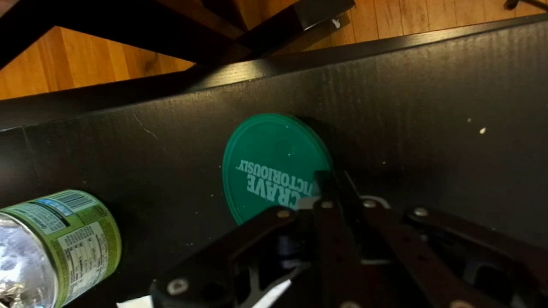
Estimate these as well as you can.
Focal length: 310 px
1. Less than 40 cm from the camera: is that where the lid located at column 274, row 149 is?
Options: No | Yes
Yes
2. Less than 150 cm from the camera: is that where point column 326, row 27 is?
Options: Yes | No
Yes
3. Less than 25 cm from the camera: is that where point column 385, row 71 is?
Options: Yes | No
Yes
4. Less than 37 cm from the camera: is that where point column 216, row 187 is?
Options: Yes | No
Yes
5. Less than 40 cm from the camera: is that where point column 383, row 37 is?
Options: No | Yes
No
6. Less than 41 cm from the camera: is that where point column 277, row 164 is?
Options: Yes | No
Yes
